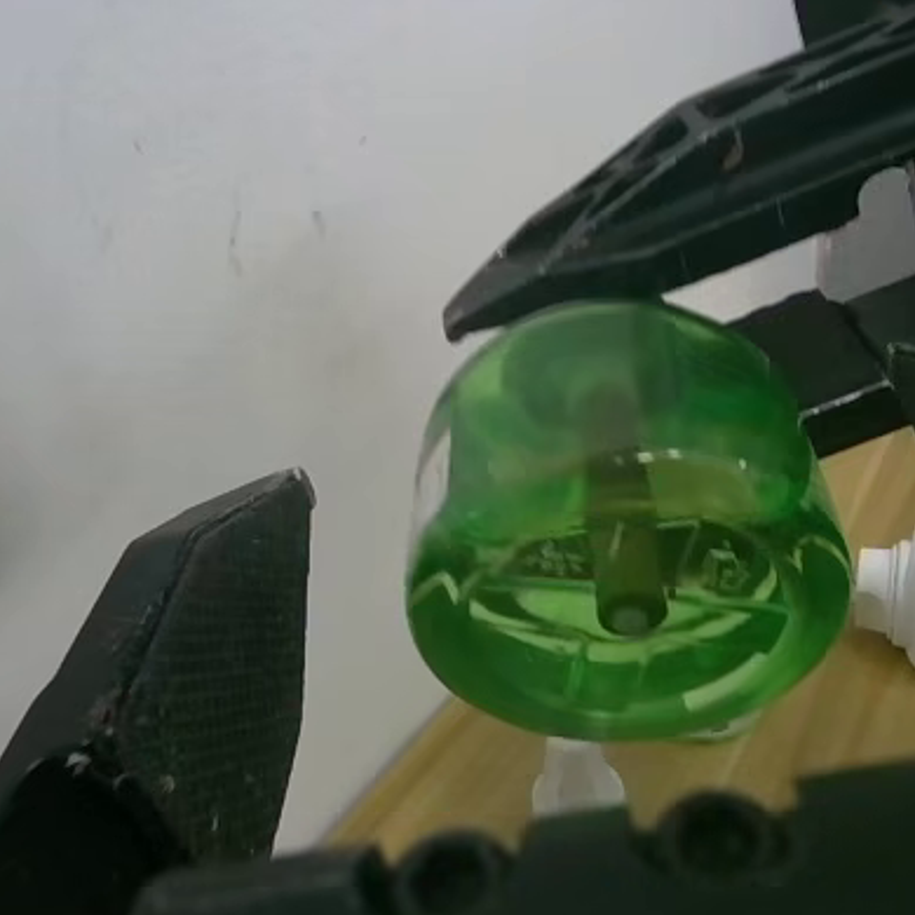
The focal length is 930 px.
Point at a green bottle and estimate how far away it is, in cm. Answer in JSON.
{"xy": [632, 557], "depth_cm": 10.3}
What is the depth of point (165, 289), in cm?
27.7
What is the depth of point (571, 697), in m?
0.111
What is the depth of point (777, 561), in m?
0.104
